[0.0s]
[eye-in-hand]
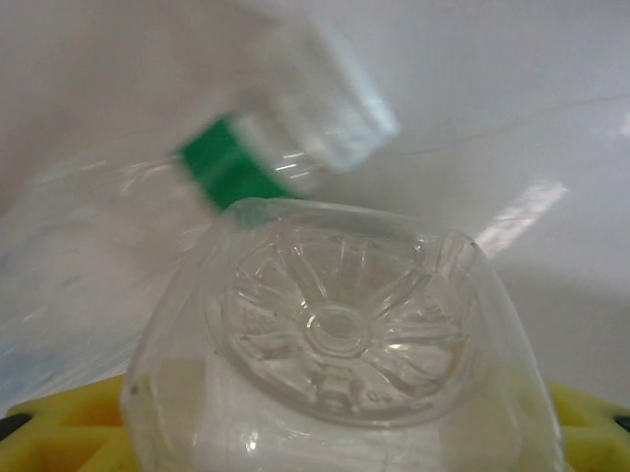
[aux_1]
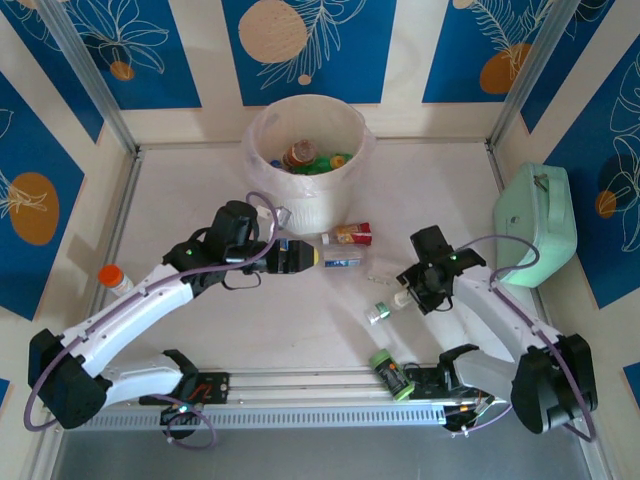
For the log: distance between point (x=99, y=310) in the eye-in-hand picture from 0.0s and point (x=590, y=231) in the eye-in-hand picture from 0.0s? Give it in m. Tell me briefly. Straight line: 0.209 m.
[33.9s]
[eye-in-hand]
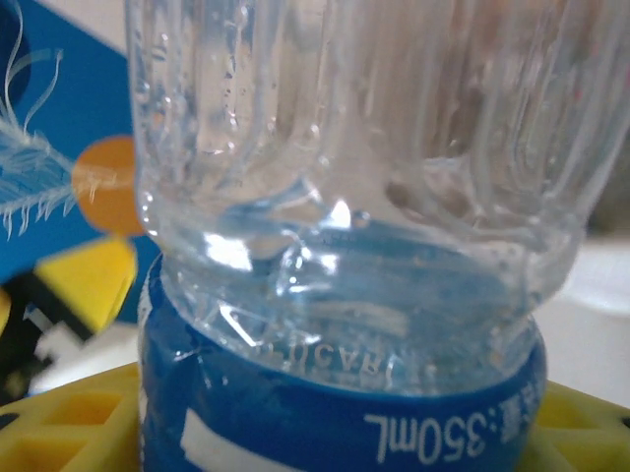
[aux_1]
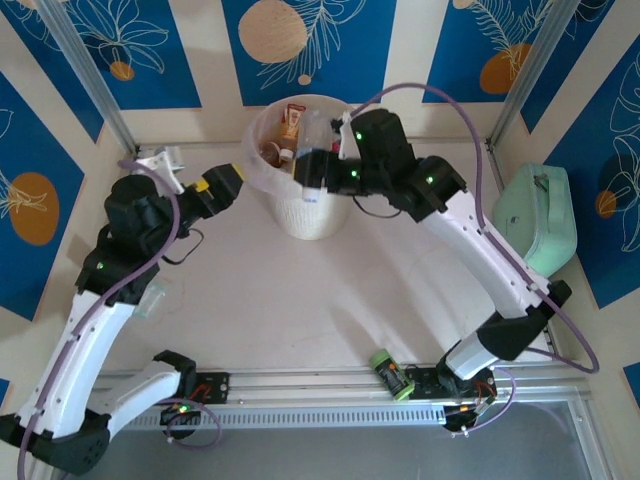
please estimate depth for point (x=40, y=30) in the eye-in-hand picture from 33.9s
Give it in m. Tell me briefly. 0.510 m or so.
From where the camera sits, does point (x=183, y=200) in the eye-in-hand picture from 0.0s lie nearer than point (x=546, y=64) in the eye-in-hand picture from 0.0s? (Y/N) N
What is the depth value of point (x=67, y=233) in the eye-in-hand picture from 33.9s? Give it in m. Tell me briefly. Maybe 0.574 m.
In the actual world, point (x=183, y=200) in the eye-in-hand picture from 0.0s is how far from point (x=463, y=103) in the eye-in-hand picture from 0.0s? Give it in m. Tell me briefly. Straight line: 0.106 m.
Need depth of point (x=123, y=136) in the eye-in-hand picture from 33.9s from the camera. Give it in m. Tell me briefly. It's about 0.604 m away.
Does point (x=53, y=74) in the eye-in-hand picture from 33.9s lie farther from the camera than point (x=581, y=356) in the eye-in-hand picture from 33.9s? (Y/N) Y
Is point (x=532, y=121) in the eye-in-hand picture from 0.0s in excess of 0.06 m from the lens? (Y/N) Y
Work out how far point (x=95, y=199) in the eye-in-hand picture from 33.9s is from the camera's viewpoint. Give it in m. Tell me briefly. Roughly 0.593 m.
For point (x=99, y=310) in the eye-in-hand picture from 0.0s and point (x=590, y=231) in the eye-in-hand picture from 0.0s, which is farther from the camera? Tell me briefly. Point (x=99, y=310) in the eye-in-hand picture from 0.0s.
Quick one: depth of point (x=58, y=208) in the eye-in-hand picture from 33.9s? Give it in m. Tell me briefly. Point (x=58, y=208) in the eye-in-hand picture from 33.9s sits about 0.562 m away.
